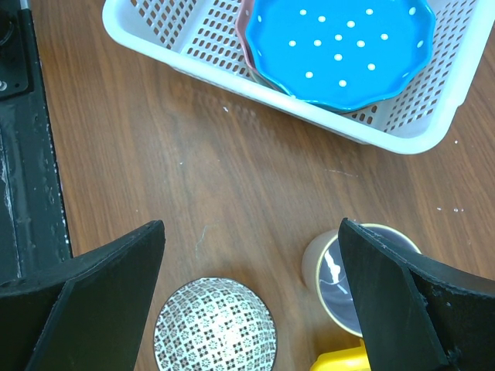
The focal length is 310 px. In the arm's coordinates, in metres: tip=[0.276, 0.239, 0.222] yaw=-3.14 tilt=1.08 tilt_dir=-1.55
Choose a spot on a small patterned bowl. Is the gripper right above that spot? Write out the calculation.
Small patterned bowl: pixel (213, 325)
Going straight down, the gripper lands at: (260, 242)
Gap right in the image ~ -0.037 m
Gap up in the image ~ -0.072 m
Image right, in the arm's axes = (cos(yaw), sin(yaw)) = (cos(-3.14), sin(-3.14)) = (-1.000, -0.002)
Image up, in the arm's axes = (-sin(yaw), cos(yaw)) = (0.002, -1.000)
Move = gap right * image right + gap up * image up = -0.037 * (-1.000, -0.002) + (-0.072) * (0.002, -1.000) = (0.037, 0.072) m
Target = tip + move = (0.276, 0.239) + (0.037, 0.072) = (0.313, 0.311) m
Length of the move = sqrt(0.037**2 + 0.072**2) = 0.081 m
Lined up (within 0.02 m)? 0.081 >= 0.02, so no
